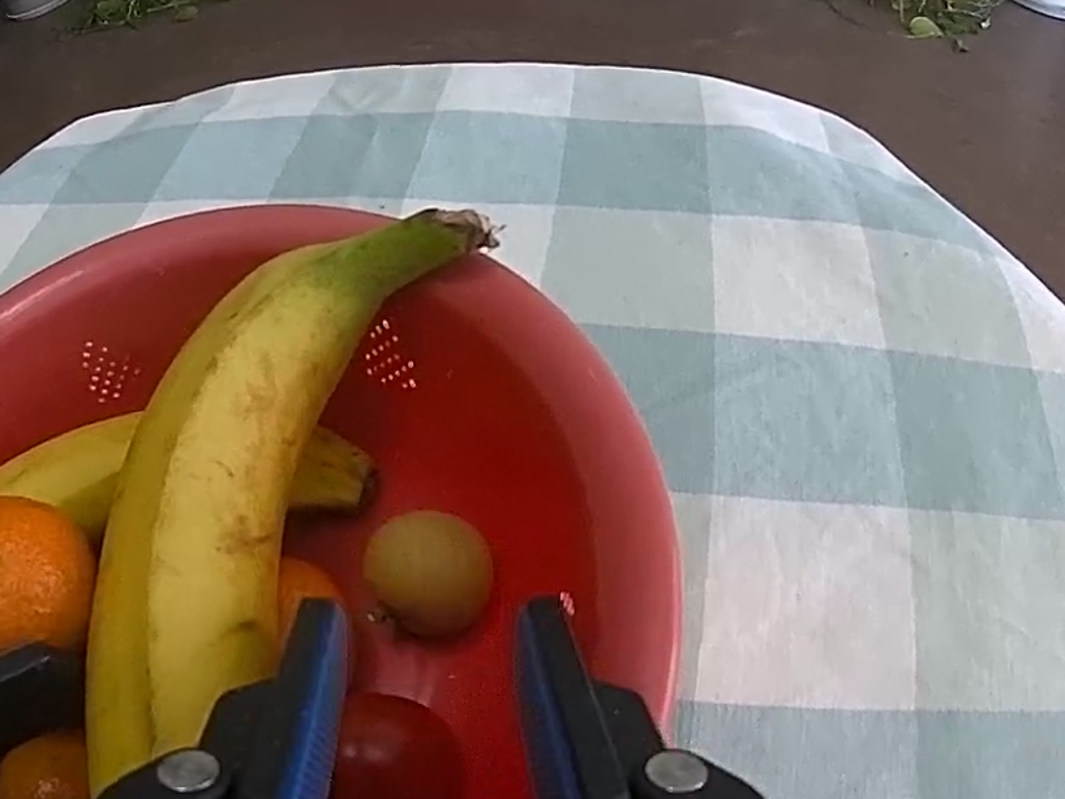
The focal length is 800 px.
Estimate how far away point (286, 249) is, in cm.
18.4
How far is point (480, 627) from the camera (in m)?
0.161
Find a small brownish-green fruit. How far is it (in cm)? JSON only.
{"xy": [430, 572], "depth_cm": 15.8}
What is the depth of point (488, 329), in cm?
15.8
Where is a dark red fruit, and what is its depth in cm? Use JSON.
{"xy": [391, 768], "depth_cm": 13.2}
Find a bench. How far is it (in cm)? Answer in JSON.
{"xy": [945, 429], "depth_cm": 18.2}
